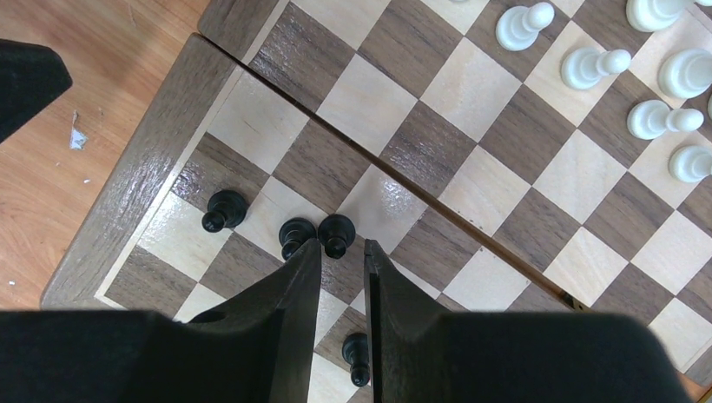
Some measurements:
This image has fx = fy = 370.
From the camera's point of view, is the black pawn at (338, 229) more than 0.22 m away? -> no
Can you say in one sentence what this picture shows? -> It shows a wooden chessboard with black and white pieces on it, seen from above, with black gripper fingers at the bottom edge.
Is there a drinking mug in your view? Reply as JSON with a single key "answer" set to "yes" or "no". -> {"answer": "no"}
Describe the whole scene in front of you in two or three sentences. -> A folding wooden chessboard with light and dark squares lies at an angle on a wood-grain surface, with a seam running across it. Several black pieces stand on the near side of the seam, and a group of white pieces stands at the upper right. My black gripper reaches in from the bottom, and another dark object pokes in at the left edge.
